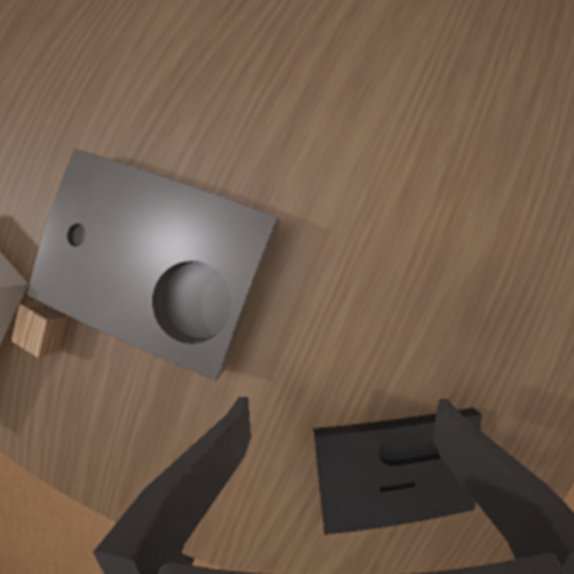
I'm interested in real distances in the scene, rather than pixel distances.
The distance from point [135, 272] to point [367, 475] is 18.6 centimeters.
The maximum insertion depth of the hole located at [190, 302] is 2.1 centimeters.
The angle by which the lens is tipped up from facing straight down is 3°.
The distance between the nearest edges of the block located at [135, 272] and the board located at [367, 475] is 6.7 centimeters.
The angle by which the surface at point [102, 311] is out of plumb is 90°.
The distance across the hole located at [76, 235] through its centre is 1.4 centimeters.
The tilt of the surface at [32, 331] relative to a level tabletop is 0°.
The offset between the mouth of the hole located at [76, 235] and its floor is 0.7 centimeters.
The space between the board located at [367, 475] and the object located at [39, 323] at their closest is 18.1 centimeters.
